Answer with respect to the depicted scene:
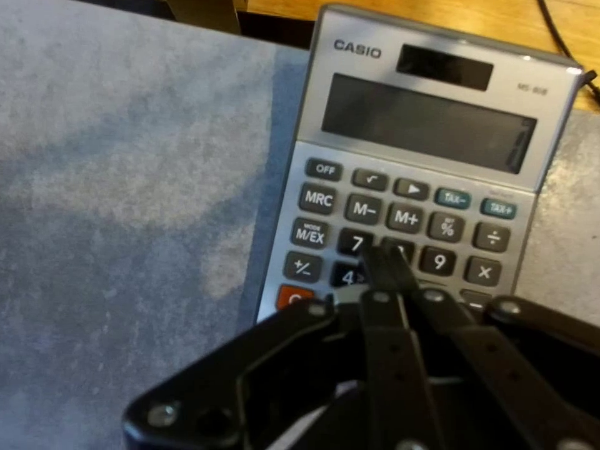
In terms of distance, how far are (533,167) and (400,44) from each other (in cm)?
7.3

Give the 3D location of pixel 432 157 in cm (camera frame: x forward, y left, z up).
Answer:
(18.7, -5.4, 2.8)

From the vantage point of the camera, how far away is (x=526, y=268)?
205 mm

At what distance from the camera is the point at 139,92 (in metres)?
0.198

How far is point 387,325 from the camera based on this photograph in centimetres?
11.0

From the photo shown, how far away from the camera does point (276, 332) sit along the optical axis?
110 millimetres

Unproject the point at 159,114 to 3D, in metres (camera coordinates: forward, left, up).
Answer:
(0.198, 0.061, 0.048)

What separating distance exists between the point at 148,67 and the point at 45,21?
48 millimetres

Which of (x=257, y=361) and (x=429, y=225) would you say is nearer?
(x=257, y=361)

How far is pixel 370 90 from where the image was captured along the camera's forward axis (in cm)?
18.0

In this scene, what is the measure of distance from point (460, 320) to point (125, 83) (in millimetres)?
165

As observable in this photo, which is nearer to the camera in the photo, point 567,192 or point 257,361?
point 257,361

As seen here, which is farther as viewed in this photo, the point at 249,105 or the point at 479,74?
the point at 249,105

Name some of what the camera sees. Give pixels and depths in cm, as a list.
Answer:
- calculator (432, 119): 18.3 cm

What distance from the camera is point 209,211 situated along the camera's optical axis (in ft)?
0.653

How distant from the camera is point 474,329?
4.12 inches

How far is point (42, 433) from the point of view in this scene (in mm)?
199

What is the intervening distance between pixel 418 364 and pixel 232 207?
12.5 cm
